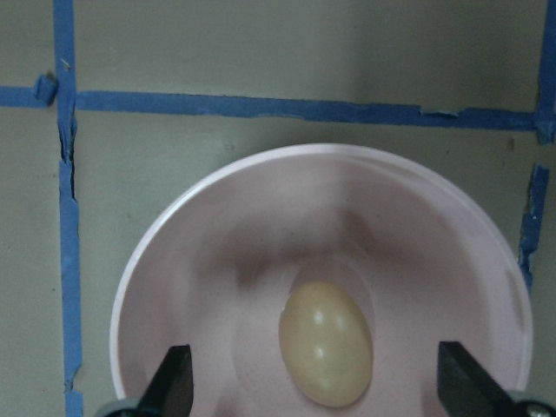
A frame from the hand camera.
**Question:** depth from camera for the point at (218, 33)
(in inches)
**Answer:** Roughly 7.6 in.

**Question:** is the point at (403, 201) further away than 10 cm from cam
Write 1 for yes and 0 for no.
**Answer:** 1

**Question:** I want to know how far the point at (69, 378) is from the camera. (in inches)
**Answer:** That's 8.7 in.

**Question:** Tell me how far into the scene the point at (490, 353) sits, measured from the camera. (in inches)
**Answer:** I'd say 6.2 in.

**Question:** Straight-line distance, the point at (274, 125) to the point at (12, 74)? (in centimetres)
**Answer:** Looks like 13.0 cm.

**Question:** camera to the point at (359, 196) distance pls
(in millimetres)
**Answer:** That's 182 mm.

